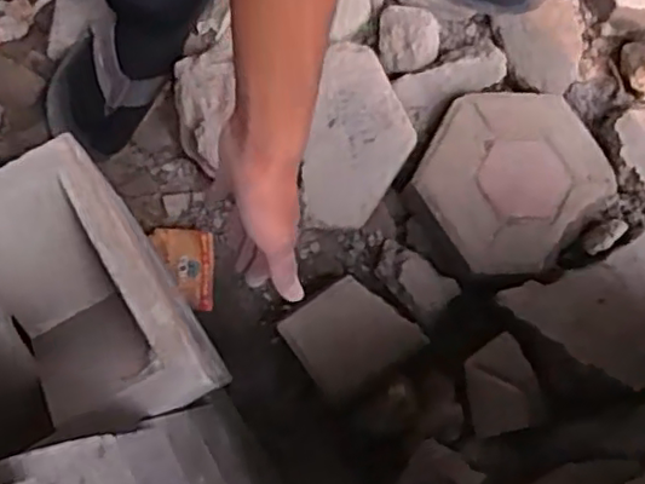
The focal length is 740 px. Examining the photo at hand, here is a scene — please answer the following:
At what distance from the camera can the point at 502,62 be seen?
823 millimetres

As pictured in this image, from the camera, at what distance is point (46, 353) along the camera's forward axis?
0.51m

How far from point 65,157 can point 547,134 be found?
1.653ft

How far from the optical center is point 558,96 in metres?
0.80

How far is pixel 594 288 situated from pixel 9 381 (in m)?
0.55

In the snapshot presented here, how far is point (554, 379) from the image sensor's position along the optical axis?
0.75m

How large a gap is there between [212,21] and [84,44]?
0.15 metres

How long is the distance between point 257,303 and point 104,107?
0.897 ft

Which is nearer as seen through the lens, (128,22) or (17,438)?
(17,438)

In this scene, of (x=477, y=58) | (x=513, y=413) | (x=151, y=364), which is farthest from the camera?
(x=477, y=58)

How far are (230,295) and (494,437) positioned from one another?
0.31m

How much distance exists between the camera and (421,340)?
753 millimetres

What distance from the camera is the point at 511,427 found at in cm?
75.3

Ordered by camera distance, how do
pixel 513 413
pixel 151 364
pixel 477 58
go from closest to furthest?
pixel 151 364, pixel 513 413, pixel 477 58

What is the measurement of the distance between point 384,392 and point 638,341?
261mm

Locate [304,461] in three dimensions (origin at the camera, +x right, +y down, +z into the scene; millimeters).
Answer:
(-18, 222, 744)

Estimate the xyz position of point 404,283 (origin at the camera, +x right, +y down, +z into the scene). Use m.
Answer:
(0.085, 0.043, 0.761)

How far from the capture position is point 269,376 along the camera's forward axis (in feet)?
2.52

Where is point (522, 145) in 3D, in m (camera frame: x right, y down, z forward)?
(0.210, -0.101, 0.779)

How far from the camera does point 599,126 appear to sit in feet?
2.68

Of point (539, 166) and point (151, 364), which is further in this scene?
point (539, 166)

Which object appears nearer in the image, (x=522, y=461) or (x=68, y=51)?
(x=522, y=461)

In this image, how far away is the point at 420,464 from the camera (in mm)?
727
